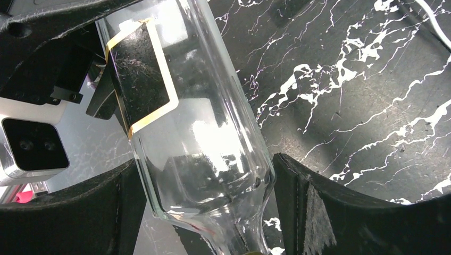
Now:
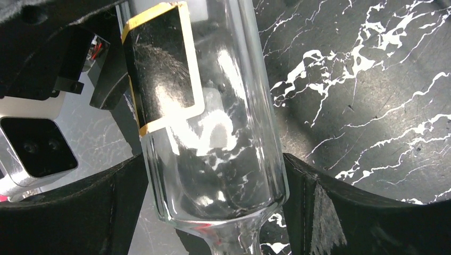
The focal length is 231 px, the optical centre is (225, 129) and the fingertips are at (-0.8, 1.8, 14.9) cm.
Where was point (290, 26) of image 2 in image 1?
[281, 44]
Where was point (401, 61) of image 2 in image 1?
[379, 71]
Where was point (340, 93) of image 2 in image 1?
[328, 102]
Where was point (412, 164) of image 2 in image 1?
[398, 165]
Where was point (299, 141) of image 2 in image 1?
[293, 147]
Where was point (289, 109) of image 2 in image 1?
[283, 118]
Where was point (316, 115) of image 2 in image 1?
[307, 122]
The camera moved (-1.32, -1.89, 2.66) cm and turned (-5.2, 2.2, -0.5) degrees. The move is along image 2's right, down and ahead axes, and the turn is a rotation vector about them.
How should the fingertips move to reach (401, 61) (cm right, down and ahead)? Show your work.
Match in image 1: (379, 71)
Lens distortion: small
Corrected for the turn = (379, 71) rotated by (5.2, -2.2, 0.5) degrees = (371, 51)
Disparity in x = 371 − 401 = -30 px
Pixels from centre = 371 − 225 = 146 px
Depth = (focal length × move right − pixels from centre × move ahead) ÷ disparity = (231 × (-1.32) − 146 × 2.66) ÷ (-30) = (-304.92 − 388.36) ÷ (-30) = -693.28 ÷ (-30) = 23.1 cm
Right of the camera ≈ 17.8 cm
Down from the camera ≈ -6.9 cm
Offset = (right, down, depth) − fingertips = (17.8, -6.9, 23.1) − (-0.8, 1.8, 14.9) = (18.6, -8.7, 8.2) cm
Between the fingers? no
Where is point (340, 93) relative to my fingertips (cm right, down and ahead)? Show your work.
Match in image 1: (328, 102)
Lens distortion: small
Corrected for the turn = (328, 102) rotated by (5.2, -2.2, 0.5) degrees = (319, 82)
Disparity in x = 319 − 340 = -21 px
Pixels from centre = 319 − 225 = 94 px
Depth = (focal length × move right − pixels from centre × move ahead) ÷ disparity = (231 × (-1.32) − 94 × 2.66) ÷ (-21) = (-304.92 − 250.04) ÷ (-21) = -554.96 ÷ (-21) = 26.4 cm
Right of the camera = (x − centre x) × depth ÷ focal length = (340 − 225) × 26.4 ÷ 231 = 13.1 cm
Down from the camera = (y − centre y) × depth ÷ focal length = (93 − 129) × 26.4 ÷ 231 = -4.1 cm
Offset = (right, down, depth) − fingertips = (13.1, -4.1, 26.4) − (-0.8, 1.8, 14.9) = (13.9, -5.9, 11.5) cm
Between the fingers? no
